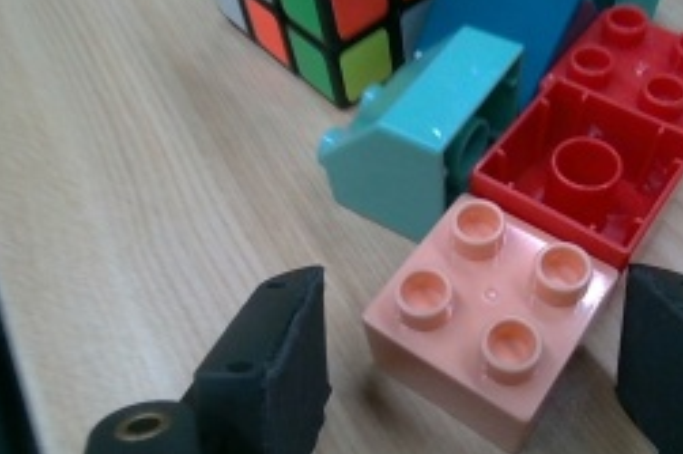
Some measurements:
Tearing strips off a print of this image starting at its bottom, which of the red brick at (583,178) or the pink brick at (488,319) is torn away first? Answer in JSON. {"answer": "the pink brick"}
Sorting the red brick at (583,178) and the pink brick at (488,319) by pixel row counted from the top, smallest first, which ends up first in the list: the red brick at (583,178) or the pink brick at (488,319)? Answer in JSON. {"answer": "the red brick"}
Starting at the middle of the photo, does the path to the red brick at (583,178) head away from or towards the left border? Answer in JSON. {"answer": "away from"}
